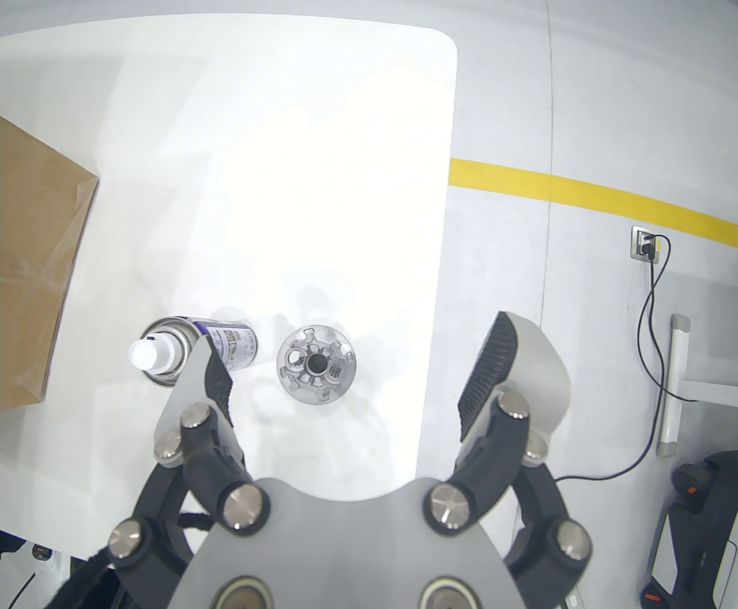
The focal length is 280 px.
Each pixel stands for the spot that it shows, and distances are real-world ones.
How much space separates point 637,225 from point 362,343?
3.880 ft

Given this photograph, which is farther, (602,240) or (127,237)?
(602,240)

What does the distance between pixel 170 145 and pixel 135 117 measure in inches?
2.16

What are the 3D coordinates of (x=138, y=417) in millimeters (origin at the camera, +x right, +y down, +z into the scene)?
(-206, 107, 250)

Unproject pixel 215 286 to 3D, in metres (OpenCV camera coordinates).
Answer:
(-0.136, -0.013, 0.257)

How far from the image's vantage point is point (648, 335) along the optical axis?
0.850 m

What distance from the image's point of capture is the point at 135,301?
256 mm

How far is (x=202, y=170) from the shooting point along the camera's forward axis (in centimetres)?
26.4

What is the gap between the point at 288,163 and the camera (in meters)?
0.264

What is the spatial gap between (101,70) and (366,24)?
11.63 inches

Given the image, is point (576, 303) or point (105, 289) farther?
point (576, 303)

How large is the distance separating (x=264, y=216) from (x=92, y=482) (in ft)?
0.981

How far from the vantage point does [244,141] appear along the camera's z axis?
0.266m

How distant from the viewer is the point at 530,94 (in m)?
0.978

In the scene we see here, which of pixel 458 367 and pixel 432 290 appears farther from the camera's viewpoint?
pixel 458 367

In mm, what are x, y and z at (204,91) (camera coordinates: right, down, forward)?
(-161, -215, 270)

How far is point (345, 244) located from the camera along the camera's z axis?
0.846ft

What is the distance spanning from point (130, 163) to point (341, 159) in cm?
21.2

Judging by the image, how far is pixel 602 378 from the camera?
2.750ft

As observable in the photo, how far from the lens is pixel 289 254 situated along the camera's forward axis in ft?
0.846

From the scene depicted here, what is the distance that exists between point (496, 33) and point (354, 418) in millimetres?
1503
